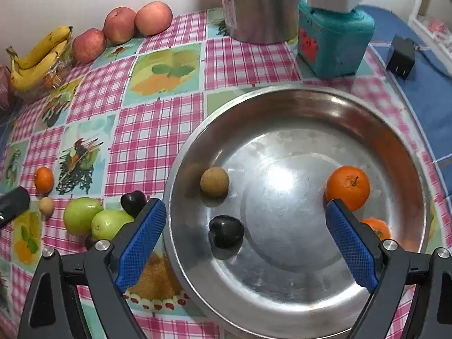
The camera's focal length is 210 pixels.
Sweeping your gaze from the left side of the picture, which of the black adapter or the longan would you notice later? the black adapter
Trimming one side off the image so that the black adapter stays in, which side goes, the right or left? left
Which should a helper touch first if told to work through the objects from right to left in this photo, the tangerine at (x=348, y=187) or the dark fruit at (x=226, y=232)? the tangerine
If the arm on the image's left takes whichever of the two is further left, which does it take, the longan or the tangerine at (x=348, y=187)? the longan
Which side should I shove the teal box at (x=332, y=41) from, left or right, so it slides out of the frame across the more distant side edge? right
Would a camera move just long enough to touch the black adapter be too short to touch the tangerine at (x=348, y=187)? no
